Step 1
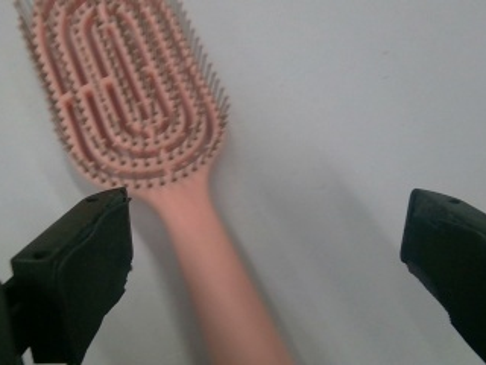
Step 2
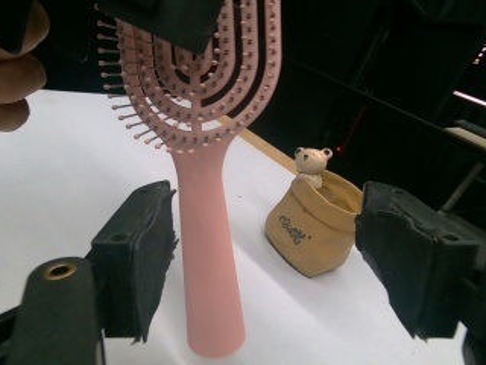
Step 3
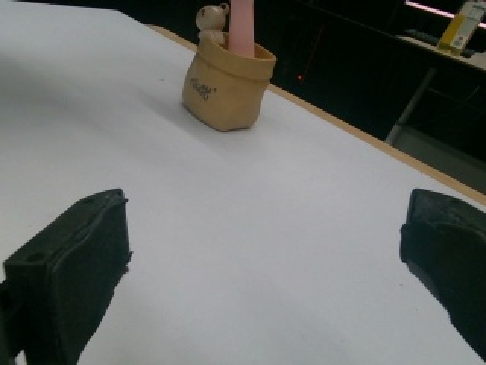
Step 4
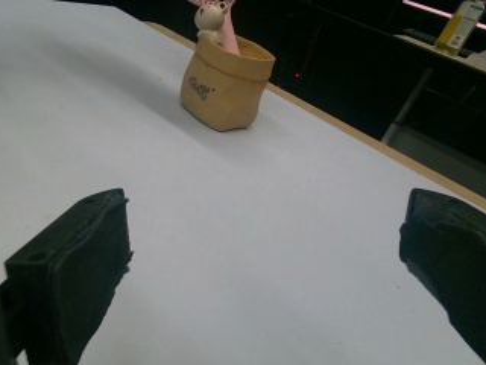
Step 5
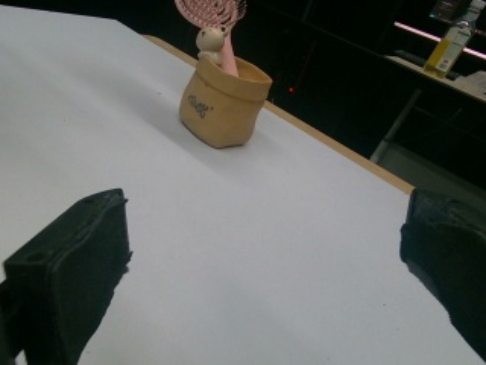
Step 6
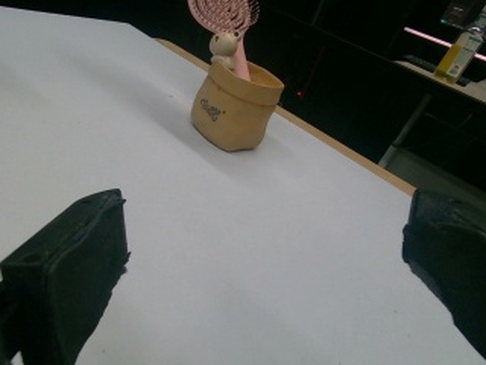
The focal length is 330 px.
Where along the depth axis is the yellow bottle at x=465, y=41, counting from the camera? Roughly 1100 mm from the viewpoint.
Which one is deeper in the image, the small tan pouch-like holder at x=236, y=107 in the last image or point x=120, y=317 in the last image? The small tan pouch-like holder at x=236, y=107 in the last image, it's more distant.
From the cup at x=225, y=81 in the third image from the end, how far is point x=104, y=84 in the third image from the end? About 137 mm, straight-line.
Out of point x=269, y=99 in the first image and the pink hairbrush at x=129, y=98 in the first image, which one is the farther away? Point x=269, y=99 in the first image, it's more distant.
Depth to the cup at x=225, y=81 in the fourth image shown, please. I'd say 300 mm.
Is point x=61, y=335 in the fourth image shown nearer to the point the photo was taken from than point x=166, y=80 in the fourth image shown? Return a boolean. True
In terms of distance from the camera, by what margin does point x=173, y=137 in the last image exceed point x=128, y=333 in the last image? Depth difference is 173 mm.
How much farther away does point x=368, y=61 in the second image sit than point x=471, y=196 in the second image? Point x=368, y=61 in the second image is farther by 238 mm.
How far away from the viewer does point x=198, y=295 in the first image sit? Approximately 139 mm.
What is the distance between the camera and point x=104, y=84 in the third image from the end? Approximately 342 mm.
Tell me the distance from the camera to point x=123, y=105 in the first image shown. About 151 mm.
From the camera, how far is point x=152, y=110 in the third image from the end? Around 326 mm.
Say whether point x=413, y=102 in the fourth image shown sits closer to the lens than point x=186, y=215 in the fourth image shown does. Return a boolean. False
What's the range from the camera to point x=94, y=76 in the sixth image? Estimated at 386 mm.
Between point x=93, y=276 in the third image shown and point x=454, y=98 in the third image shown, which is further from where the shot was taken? Point x=454, y=98 in the third image shown is further.
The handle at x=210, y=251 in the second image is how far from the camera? Close to 154 mm.
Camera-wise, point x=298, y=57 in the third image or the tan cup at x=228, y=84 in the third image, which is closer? The tan cup at x=228, y=84 in the third image is closest.
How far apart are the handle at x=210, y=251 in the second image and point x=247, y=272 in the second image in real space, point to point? Around 136 mm.
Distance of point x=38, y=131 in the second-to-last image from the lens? It's roughly 263 mm from the lens.
